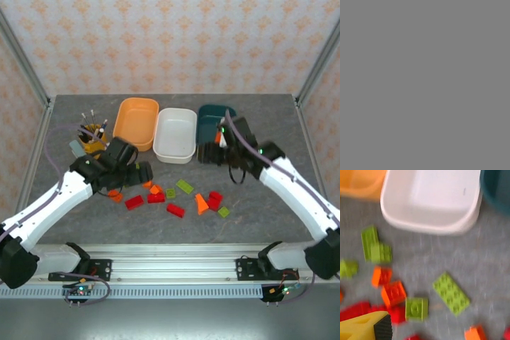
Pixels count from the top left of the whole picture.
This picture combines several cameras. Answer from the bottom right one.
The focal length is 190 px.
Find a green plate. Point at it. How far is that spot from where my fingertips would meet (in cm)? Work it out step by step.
Where the fingertips would meet: pixel (454, 320), depth ~ 9.3 cm
Green plate: pixel (451, 293), depth ~ 30.2 cm
Ahead = object depth - fingertip depth = 30.2 - 9.3 = 20.9 cm
Right of the fingertips ~ -0.3 cm
Down from the fingertips ~ 3.6 cm
Distance = sqrt(ahead**2 + right**2 + down**2) = sqrt(20.9**2 + (-0.3)**2 + 3.6**2) = 21.2 cm
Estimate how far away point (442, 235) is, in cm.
33.3
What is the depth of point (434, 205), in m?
0.35
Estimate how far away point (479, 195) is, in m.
0.25
